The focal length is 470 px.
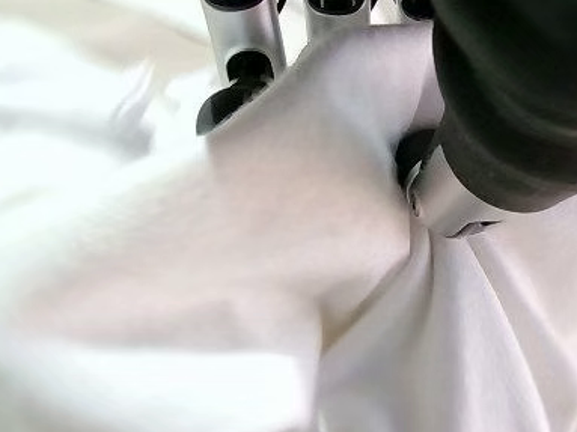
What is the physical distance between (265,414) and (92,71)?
259mm

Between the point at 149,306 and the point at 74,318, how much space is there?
17 mm

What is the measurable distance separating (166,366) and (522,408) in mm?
90

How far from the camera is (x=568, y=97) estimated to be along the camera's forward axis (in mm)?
48

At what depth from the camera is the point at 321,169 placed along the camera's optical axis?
10.8 centimetres

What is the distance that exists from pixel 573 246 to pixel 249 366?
3.58 inches

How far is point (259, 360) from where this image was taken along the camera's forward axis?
0.397ft

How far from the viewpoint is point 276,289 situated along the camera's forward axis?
119 millimetres

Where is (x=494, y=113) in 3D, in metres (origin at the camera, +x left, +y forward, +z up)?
(-0.028, 0.059, 0.014)

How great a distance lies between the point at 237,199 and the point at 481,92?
0.211 feet

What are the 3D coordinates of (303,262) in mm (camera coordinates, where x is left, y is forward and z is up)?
(-4, 116, -11)

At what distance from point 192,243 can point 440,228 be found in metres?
0.060

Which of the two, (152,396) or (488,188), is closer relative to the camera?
(488,188)

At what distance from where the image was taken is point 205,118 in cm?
13.9

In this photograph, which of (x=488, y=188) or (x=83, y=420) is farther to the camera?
(x=83, y=420)

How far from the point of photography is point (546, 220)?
4.47 inches

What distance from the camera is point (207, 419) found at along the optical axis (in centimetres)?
11.6

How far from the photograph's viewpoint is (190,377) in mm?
120

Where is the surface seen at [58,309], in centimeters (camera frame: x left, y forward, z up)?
(5.2, 12.1, -2.2)

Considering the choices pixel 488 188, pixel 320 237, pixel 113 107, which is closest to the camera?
pixel 488 188

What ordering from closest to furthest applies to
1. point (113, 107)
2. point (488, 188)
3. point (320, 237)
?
point (488, 188), point (320, 237), point (113, 107)

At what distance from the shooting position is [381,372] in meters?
0.121
